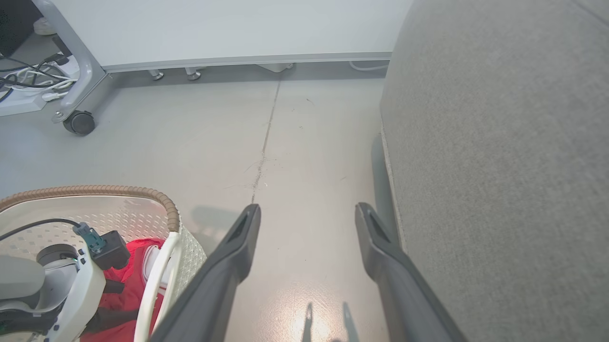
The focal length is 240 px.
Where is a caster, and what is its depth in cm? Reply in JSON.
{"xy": [79, 124], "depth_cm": 55.5}
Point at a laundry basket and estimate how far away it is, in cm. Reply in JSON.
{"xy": [134, 210], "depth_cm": 30.7}
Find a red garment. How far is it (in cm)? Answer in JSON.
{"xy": [112, 300], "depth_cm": 28.5}
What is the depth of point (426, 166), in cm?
21.1
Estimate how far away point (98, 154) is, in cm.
53.6
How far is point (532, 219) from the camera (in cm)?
11.2
